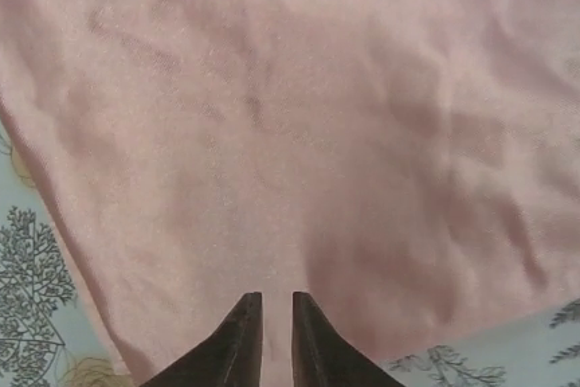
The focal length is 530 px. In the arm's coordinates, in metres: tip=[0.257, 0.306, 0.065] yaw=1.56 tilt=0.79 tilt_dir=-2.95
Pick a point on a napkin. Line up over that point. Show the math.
Napkin: at (321, 112)
Spot straight below the gripper: (302, 278)
Offset right in the image ≈ 0.007 m
Offset up in the image ≈ 0.060 m
Image right, in the arm's axes = (cos(yaw), sin(yaw)) = (cos(1.56), sin(1.56)) = (0.011, 1.000)
Image up, in the arm's axes = (-sin(yaw), cos(yaw)) = (-1.000, 0.011)
Move = offset right × image right + offset up × image up = 0.007 × (0.011, 1.000) + 0.060 × (-1.000, 0.011) = (-0.060, 0.008) m
New position = tip + move = (0.257, 0.306) + (-0.060, 0.008) = (0.197, 0.314) m
Length of the move = √((-0.060)² + 0.008²) = 0.061 m
Already lined up (within 0.02 m)? 0.061 ≥ 0.02, so no
